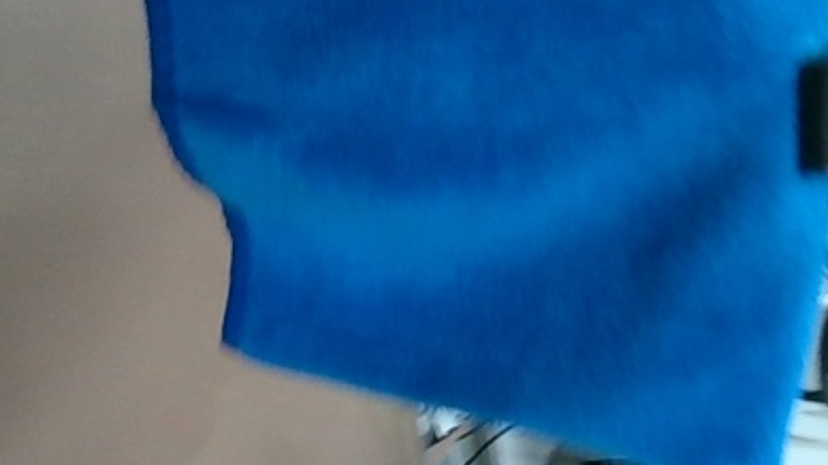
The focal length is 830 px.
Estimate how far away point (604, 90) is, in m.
0.158
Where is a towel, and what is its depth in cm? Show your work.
Position in the image: (479, 56)
Edges: (171, 145), (794, 145)
Size in pixels = 794 − 171 = 623 px
Physical size ≈ 12.5 cm
Distance from the camera = focal length × physical size / size in pixels = 830 × 12.5 / 623 = 16.7 cm
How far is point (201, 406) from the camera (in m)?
0.721
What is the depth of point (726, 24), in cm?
15.1
